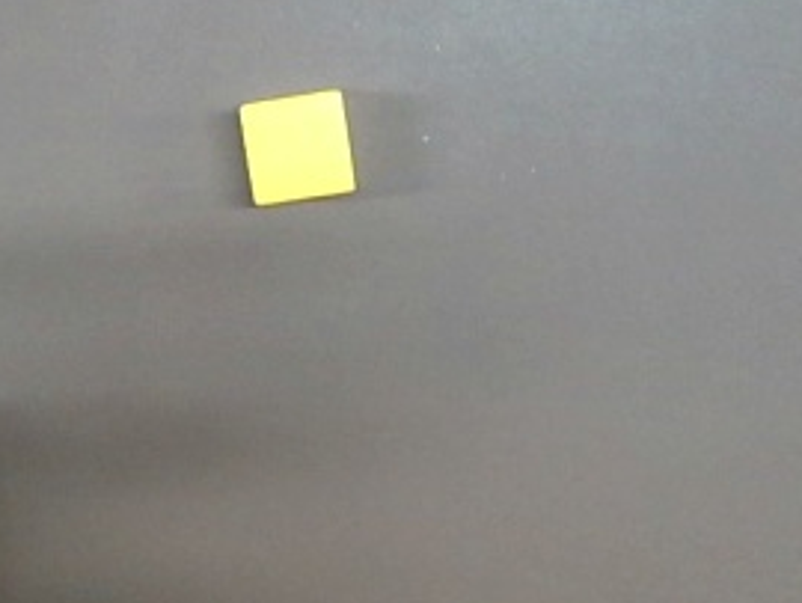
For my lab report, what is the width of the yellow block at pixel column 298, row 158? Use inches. 1.9 in
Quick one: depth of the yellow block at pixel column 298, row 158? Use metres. 0.562 m
